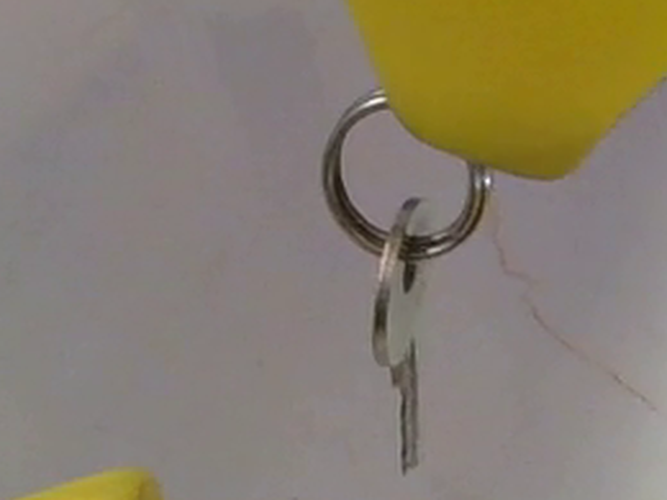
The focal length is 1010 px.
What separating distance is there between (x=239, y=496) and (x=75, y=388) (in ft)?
0.273

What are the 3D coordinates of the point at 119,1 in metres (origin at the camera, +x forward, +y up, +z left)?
(0.595, 0.147, 0.125)

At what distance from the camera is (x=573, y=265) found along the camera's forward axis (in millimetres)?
355

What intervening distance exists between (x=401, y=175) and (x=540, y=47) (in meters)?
0.353

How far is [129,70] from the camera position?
0.528 metres

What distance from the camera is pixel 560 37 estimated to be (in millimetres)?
61

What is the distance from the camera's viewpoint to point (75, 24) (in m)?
0.582

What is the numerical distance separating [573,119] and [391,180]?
0.345 meters

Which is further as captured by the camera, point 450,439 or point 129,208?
point 129,208

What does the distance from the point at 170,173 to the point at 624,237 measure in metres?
0.202

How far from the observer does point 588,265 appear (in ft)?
1.161

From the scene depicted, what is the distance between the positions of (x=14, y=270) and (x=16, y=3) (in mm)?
259

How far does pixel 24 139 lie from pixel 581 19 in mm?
471

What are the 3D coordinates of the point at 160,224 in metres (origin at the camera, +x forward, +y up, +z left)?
(0.425, 0.011, 0.070)

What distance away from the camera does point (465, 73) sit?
2.76 inches

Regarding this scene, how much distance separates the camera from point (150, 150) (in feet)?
1.541

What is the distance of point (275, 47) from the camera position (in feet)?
1.692

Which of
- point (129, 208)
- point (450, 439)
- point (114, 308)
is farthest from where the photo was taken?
point (129, 208)

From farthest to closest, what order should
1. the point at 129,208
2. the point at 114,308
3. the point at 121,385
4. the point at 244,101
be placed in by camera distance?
the point at 244,101
the point at 129,208
the point at 114,308
the point at 121,385

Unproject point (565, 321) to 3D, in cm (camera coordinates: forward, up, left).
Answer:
(33.7, -2.4, -7.8)

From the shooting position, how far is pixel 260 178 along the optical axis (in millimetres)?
434

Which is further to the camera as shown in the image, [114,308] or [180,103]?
[180,103]
